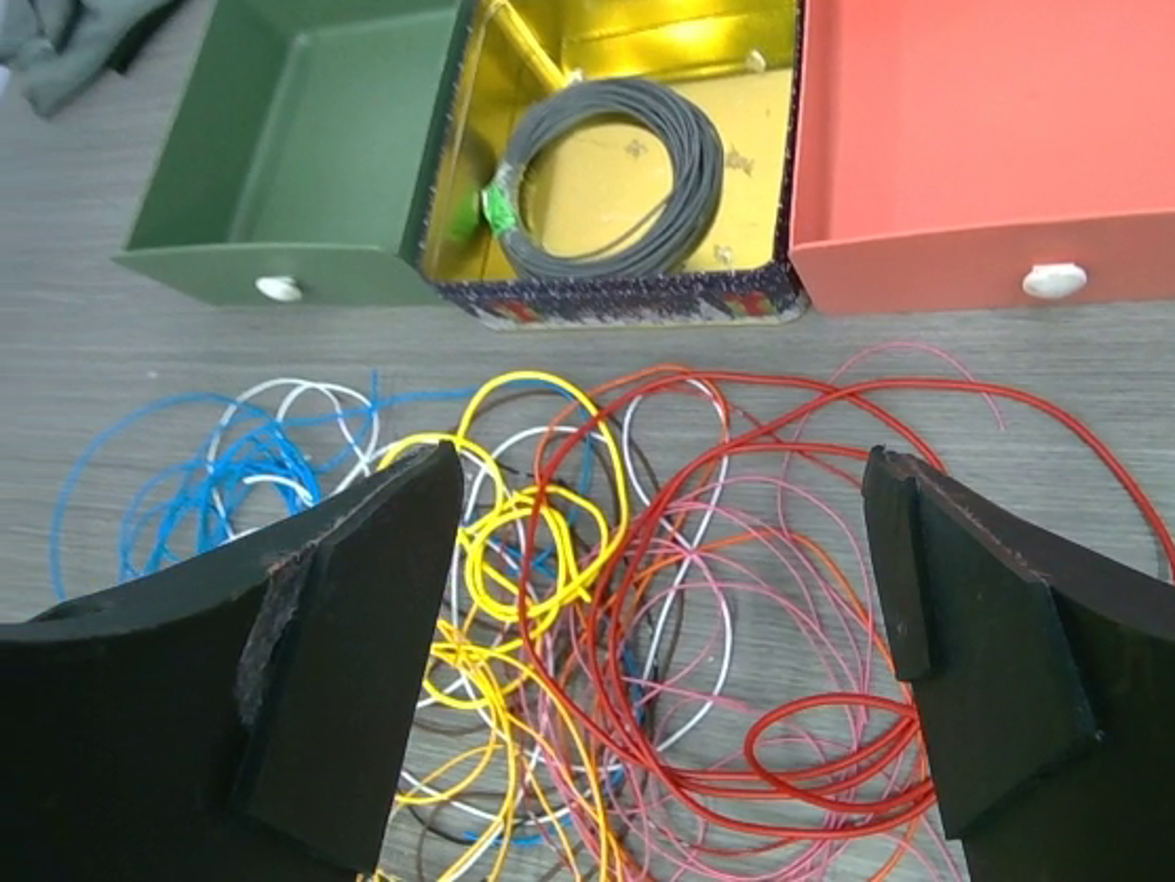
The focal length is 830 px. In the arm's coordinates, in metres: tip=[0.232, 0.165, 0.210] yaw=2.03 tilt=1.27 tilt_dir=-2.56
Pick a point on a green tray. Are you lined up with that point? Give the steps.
Green tray: at (298, 163)
Going straight down, the gripper lands at: (849, 593)
Gap right in the image ≈ -0.313 m
Gap up in the image ≈ 0.261 m
Image right, in the arm's axes = (cos(yaw), sin(yaw)) = (cos(2.03), sin(2.03)) = (-0.443, 0.896)
Image up, in the arm's axes = (-sin(yaw), cos(yaw)) = (-0.896, -0.443)
Move = gap right × image right + gap up × image up = -0.313 × (-0.443, 0.896) + 0.261 × (-0.896, -0.443) = (-0.095, -0.396) m
Goal = tip + move = (0.232, 0.165) + (-0.095, -0.396) = (0.137, -0.231) m
Length of the move = √((-0.095)² + (-0.396)²) = 0.407 m
Lined up (within 0.02 m)? 0.407 ≥ 0.02, so no
